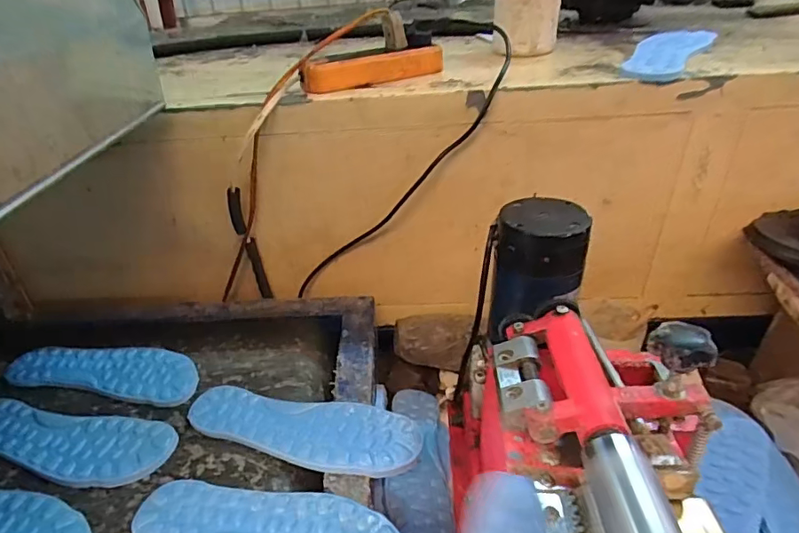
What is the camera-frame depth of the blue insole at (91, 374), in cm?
63.2
